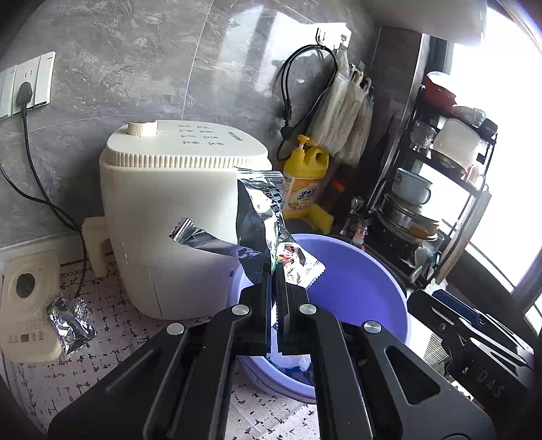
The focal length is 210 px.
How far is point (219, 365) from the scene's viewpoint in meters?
0.05

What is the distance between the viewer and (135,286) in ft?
0.70

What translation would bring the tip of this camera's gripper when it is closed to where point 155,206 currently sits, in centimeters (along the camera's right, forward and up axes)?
(-9.9, 3.1, 4.3)

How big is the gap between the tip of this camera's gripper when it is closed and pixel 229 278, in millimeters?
154

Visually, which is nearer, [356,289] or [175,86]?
[356,289]

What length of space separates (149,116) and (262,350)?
37.5 centimetres

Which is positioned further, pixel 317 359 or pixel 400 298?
pixel 400 298

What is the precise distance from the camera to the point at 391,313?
0.638 feet

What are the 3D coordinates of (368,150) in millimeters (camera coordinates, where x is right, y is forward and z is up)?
(323, 609, 219)

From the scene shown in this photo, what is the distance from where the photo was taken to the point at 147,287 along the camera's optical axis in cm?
21.1

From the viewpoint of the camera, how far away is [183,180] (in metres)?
0.16

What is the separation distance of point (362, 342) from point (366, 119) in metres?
0.65

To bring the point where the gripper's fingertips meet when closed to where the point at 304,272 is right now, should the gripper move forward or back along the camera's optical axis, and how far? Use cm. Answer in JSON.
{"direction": "forward", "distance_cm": 2.2}

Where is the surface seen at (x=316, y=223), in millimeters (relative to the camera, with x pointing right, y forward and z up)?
(137, 612, -20)

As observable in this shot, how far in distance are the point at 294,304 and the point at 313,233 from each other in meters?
0.50

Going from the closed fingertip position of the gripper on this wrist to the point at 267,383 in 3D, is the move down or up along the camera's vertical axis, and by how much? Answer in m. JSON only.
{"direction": "down", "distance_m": 0.089}

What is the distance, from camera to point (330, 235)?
0.60 metres

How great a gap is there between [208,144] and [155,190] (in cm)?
7.6

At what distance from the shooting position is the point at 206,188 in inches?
6.91

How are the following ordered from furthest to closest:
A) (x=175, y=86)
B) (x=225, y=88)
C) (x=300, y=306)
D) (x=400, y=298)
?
(x=225, y=88)
(x=175, y=86)
(x=400, y=298)
(x=300, y=306)

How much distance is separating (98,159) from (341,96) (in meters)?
0.57

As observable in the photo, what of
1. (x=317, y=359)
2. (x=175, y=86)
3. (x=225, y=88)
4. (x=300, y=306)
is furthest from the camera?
(x=225, y=88)

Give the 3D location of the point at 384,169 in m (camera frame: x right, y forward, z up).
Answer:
(0.381, 0.609, 0.157)

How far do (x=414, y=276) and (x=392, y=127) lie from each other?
1.527 ft

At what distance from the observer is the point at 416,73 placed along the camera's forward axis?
0.44 meters

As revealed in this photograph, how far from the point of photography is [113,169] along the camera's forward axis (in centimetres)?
13.7
